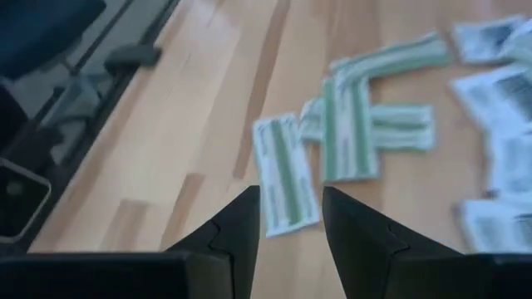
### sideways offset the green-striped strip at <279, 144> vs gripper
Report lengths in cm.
0.1 centimeters to the left.

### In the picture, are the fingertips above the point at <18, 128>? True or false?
False.

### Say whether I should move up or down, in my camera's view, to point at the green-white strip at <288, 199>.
Down from the camera's view.

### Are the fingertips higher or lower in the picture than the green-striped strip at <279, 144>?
The fingertips are lower in the picture.

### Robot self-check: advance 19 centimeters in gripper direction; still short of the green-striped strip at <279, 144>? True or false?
False

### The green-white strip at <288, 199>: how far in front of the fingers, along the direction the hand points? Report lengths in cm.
It's 5.4 centimeters.

